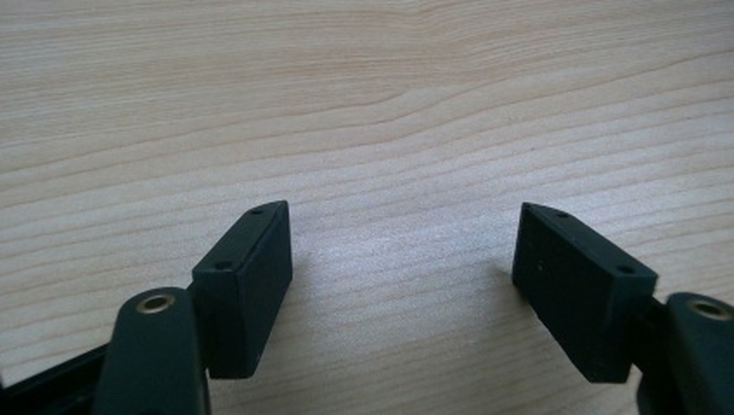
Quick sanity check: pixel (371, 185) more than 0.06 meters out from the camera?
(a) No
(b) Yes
(b)
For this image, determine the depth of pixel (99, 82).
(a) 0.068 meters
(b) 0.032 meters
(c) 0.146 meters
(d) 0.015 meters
(c)
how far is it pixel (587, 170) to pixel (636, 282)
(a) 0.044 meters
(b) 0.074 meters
(b)
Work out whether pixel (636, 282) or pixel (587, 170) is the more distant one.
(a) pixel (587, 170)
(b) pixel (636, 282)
(a)
